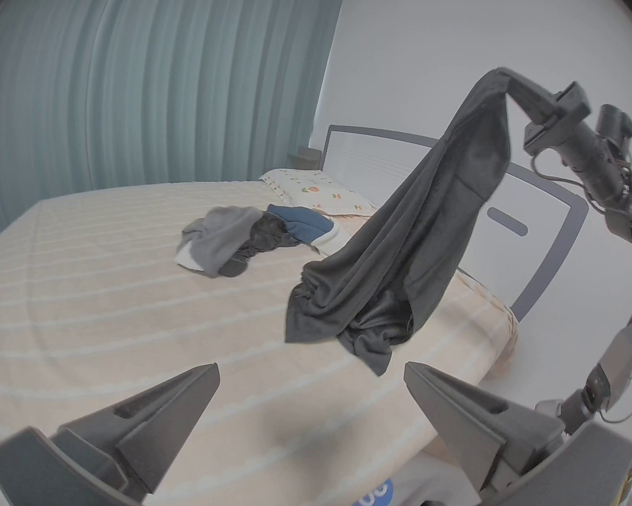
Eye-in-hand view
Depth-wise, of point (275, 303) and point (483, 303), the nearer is point (275, 303).
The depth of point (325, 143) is 138.3 cm.
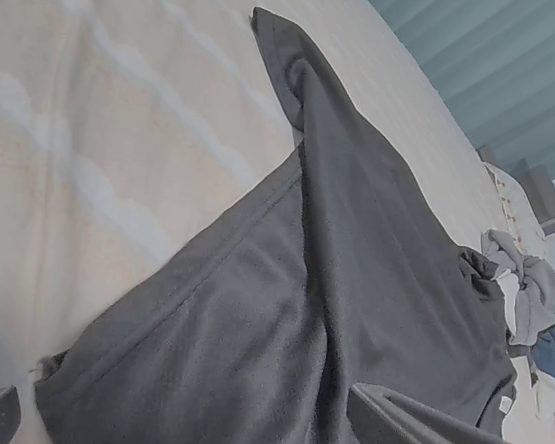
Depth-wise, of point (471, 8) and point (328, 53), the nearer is point (328, 53).
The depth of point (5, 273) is 8.9 cm.
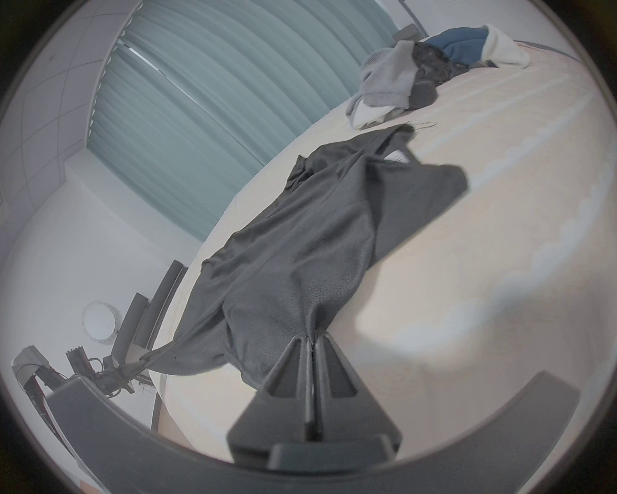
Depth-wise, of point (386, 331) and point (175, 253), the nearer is point (386, 331).
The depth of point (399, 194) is 11.7 cm.
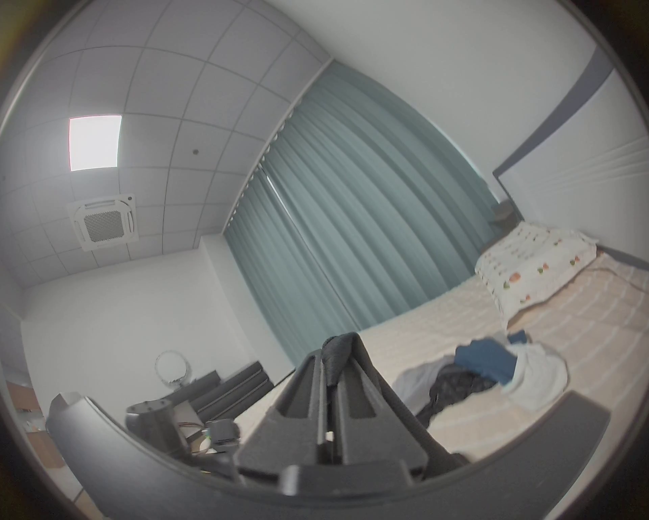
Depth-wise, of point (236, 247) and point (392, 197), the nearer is point (392, 197).
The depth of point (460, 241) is 116.9 cm.
